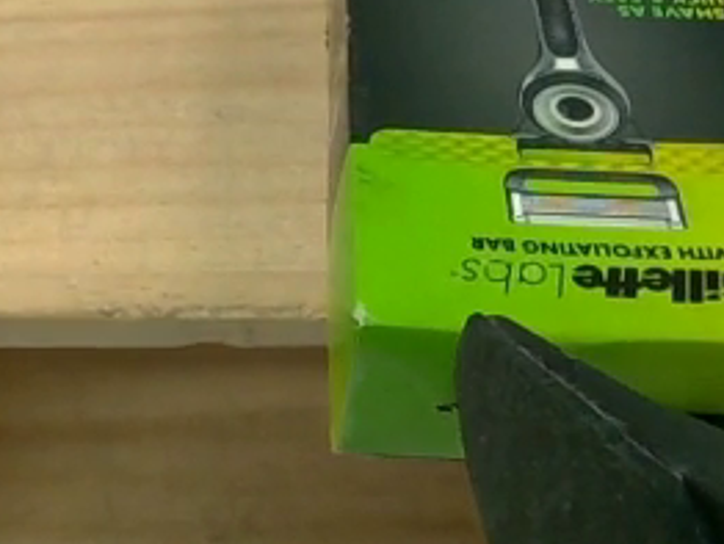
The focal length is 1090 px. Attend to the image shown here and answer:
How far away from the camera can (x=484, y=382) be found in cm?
13.6

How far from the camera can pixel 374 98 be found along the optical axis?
240 mm

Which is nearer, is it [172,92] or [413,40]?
[413,40]

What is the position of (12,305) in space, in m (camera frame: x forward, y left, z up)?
(0.262, 0.086, -0.009)

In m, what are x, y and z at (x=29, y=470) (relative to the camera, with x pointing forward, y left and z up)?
(0.465, 0.145, -0.087)

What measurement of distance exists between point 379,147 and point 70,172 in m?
0.101

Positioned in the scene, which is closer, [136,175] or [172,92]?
[136,175]

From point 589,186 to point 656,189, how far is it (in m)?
0.013

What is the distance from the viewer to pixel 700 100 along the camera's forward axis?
0.813ft

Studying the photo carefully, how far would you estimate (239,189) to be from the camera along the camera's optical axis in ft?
0.953

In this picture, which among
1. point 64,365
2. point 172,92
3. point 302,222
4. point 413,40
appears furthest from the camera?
point 64,365

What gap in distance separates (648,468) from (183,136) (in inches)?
8.87

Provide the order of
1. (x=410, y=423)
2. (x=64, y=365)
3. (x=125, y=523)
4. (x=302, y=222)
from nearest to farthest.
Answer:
(x=410, y=423)
(x=302, y=222)
(x=125, y=523)
(x=64, y=365)

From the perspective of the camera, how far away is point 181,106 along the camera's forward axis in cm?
30.8

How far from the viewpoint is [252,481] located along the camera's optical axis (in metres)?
0.476

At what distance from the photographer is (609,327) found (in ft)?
0.689

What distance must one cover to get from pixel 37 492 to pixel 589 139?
0.314 metres

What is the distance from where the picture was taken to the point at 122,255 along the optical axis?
274 mm

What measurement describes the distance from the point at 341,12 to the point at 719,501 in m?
0.204

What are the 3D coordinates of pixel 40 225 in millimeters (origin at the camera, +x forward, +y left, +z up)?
(277, 84, 12)

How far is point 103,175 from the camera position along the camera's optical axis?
0.947 ft

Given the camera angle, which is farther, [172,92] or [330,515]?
[330,515]
